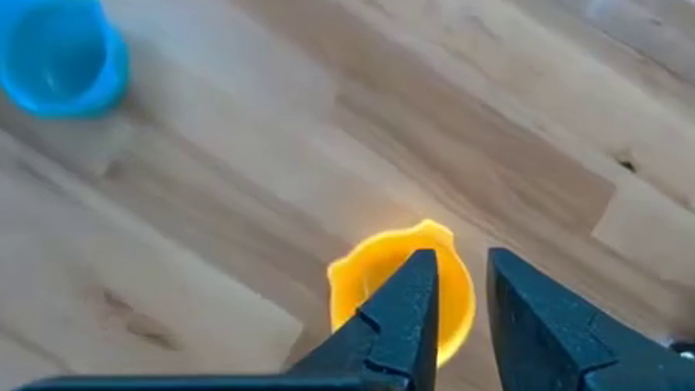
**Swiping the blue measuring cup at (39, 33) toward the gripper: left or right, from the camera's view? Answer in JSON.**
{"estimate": "right"}

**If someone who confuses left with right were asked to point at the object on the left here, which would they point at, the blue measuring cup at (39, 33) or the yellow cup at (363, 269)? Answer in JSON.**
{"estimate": "the yellow cup"}

